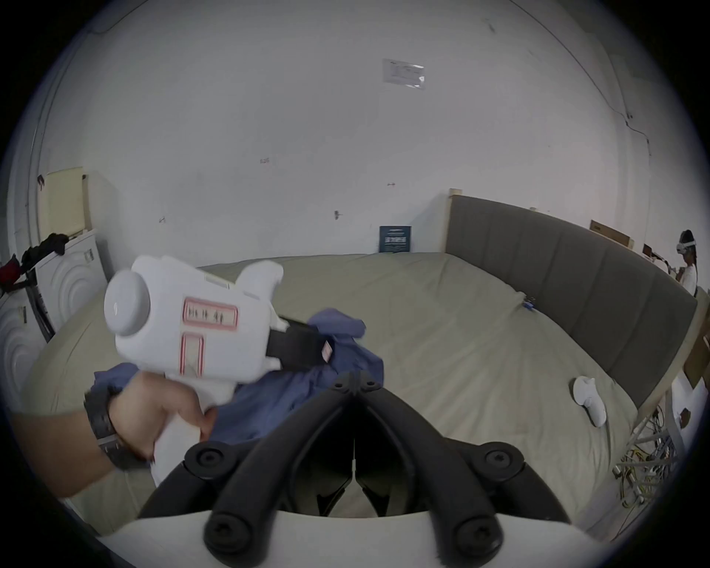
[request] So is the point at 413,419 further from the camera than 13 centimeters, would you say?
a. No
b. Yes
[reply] a. No
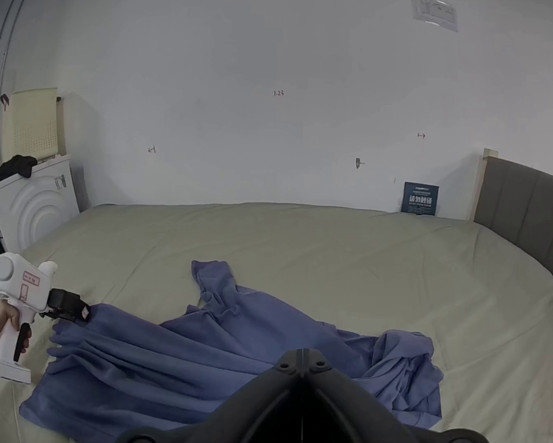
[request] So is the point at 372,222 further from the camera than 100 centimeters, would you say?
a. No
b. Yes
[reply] a. No
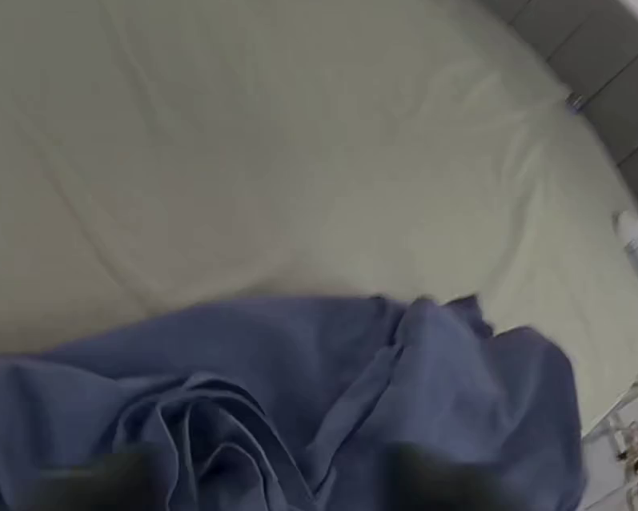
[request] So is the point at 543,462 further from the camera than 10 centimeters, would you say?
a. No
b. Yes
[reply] b. Yes
